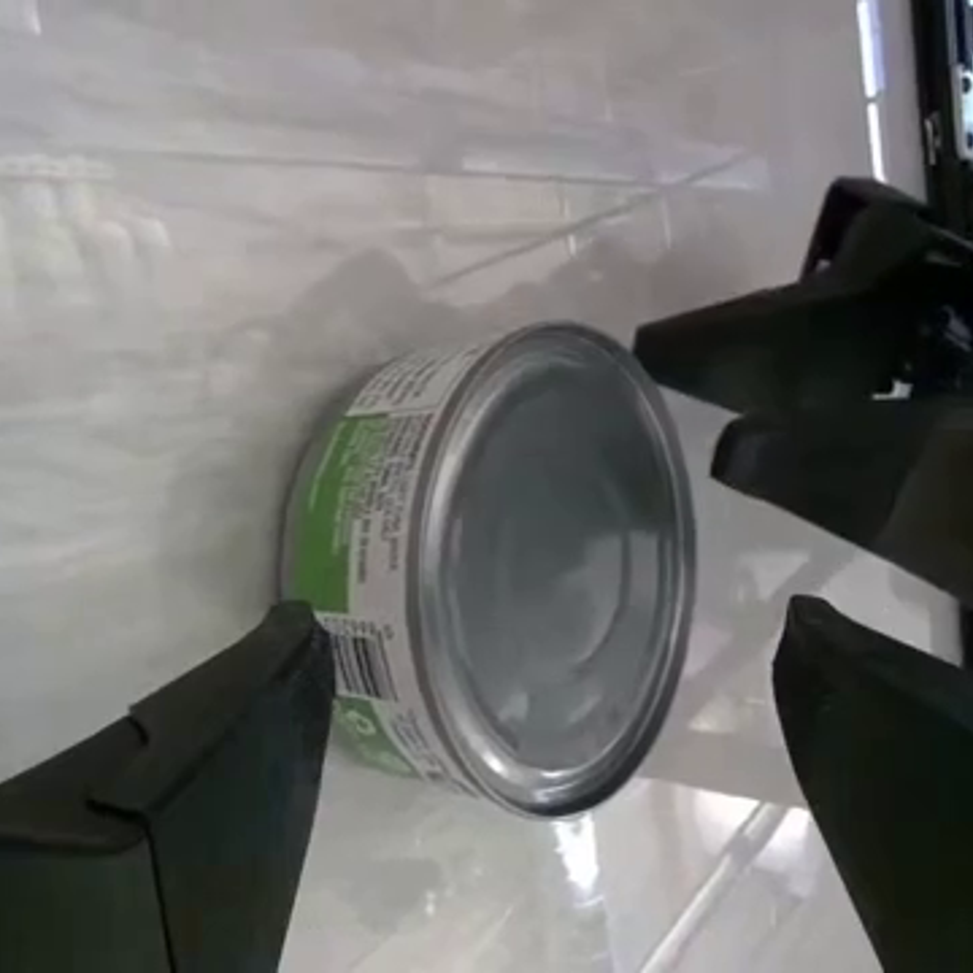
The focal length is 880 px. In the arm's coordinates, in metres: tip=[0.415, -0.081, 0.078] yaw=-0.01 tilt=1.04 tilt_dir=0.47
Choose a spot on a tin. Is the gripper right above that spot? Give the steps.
Tin: pixel (531, 571)
Spot straight below the gripper: (414, 638)
Gap right in the picture ~ 0.027 m
Gap up in the picture ~ 0.008 m
Picture right, in the arm's axes = (cos(yaw), sin(yaw)) = (cos(-0.01), sin(-0.01)) = (1.000, -0.010)
Picture up, in the arm's axes = (-sin(yaw), cos(yaw)) = (0.010, 1.000)
Move = gap right * picture right + gap up * picture up = 0.027 * (1.000, -0.010) + 0.008 * (0.010, 1.000) = (0.027, 0.008) m
Goal = tip + move = (0.415, -0.081) + (0.027, 0.008) = (0.442, -0.073) m
Distance to move = sqrt(0.027**2 + 0.008**2) = 0.028 m
Lined up (within 0.02 m)? 0.028 >= 0.02, so no
